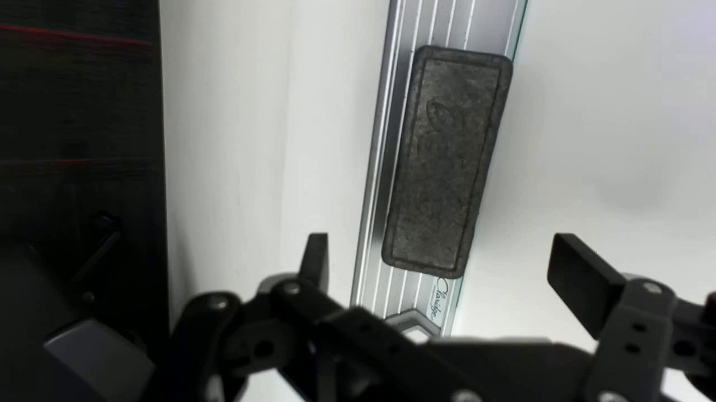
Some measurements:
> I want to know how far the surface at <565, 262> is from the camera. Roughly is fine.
It's roughly 15 centimetres from the lens.
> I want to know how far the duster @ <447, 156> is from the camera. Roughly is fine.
It's roughly 21 centimetres from the lens.
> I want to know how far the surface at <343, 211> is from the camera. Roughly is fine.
It's roughly 39 centimetres from the lens.
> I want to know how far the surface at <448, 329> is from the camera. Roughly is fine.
It's roughly 28 centimetres from the lens.
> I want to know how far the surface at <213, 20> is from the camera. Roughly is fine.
It's roughly 68 centimetres from the lens.
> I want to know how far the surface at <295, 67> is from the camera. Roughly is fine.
It's roughly 45 centimetres from the lens.
